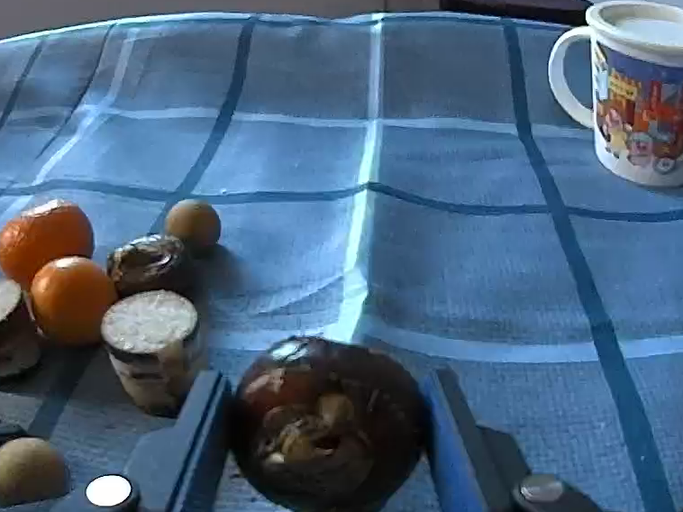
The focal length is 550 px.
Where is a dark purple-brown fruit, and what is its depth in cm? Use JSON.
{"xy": [330, 422], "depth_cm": 10.0}
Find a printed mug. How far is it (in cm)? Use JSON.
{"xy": [660, 59], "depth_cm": 24.0}
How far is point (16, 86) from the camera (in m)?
0.419
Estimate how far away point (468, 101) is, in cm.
36.5
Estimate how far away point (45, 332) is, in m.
0.187
